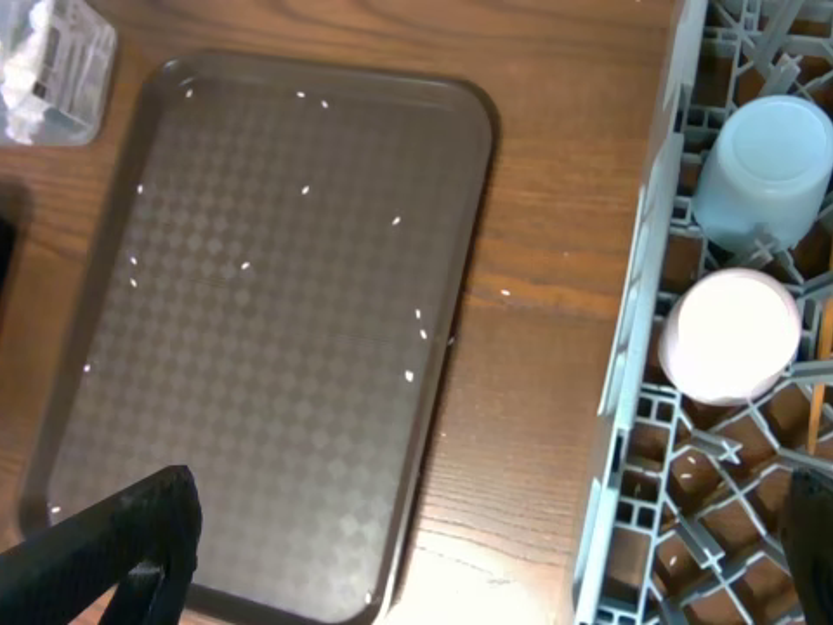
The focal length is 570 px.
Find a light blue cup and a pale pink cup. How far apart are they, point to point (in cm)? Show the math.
Light blue cup: pixel (766, 165), depth ≈ 28.2 cm
Pale pink cup: pixel (733, 334), depth ≈ 27.4 cm
Offset in the image plane ≈ 8.7 cm
Depth offset = 28.2 - 27.4 = 0.8 cm
Straight-line distance = √(offset in the image plane² + depth offset²) = √(8.7² + 0.8²) = 8.7 cm
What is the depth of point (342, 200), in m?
0.428
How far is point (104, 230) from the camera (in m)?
0.453
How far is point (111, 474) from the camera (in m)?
0.423
